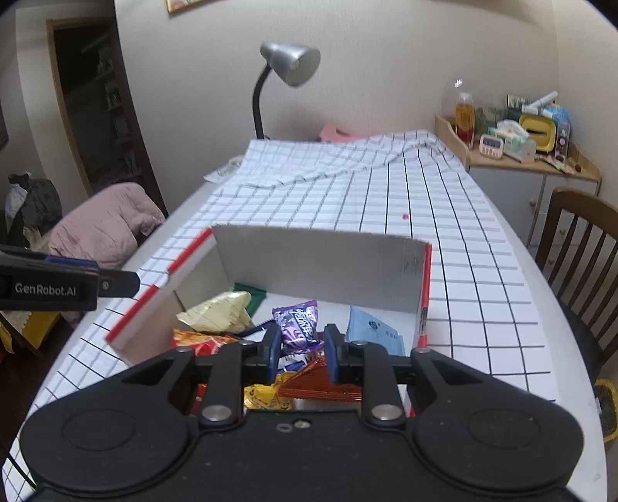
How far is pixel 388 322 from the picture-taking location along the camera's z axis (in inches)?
13.45

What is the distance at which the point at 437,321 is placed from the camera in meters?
0.329

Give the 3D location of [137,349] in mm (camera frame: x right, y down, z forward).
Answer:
(-181, 94, 265)

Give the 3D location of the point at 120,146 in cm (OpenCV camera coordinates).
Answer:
(-220.2, -140.0, 274.1)

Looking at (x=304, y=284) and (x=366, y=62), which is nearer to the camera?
(x=304, y=284)

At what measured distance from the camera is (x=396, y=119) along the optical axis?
0.943 meters

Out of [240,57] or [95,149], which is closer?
[240,57]

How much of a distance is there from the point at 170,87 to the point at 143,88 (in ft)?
0.508

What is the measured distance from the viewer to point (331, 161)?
824mm

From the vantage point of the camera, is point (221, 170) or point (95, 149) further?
point (95, 149)

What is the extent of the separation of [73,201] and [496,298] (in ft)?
7.937

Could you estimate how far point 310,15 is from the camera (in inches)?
29.41

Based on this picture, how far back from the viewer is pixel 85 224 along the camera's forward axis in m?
0.894

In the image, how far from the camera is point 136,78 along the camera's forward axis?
3.073 feet

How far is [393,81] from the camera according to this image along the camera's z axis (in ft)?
2.811

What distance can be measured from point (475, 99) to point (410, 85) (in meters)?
0.247

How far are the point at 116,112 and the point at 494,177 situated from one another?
3.514 metres

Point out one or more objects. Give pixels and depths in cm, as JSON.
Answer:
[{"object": "purple snack packet", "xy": [297, 322], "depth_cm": 15.2}]
